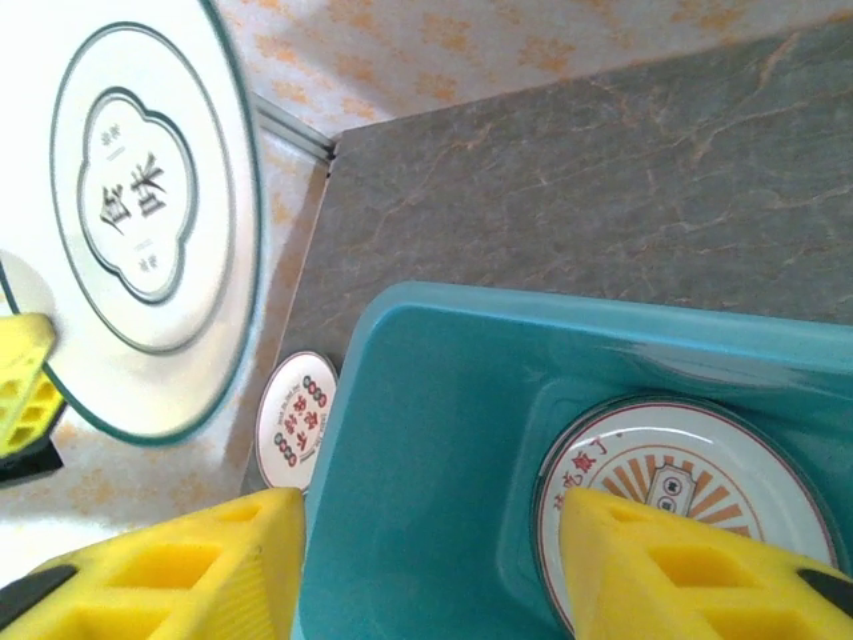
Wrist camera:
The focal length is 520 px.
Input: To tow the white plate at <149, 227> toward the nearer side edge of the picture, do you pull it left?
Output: Yes.
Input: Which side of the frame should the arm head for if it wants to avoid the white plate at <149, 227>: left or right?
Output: Right.
